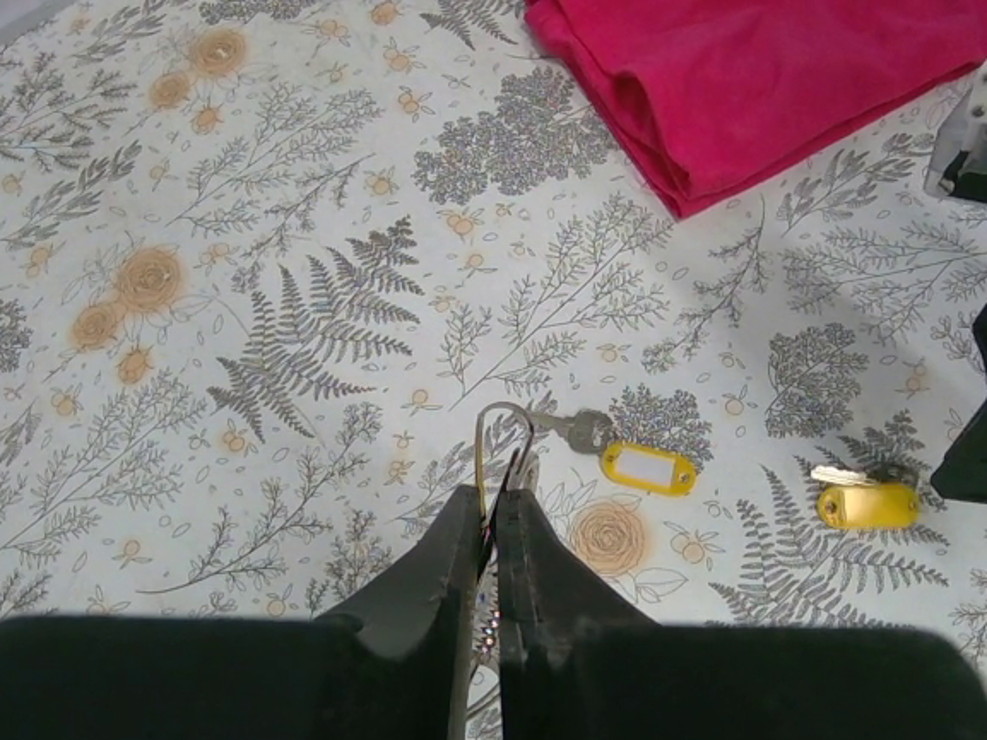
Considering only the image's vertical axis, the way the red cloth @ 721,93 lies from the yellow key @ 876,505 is up.
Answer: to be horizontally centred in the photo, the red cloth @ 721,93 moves left.
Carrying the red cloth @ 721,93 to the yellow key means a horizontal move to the right in the frame.
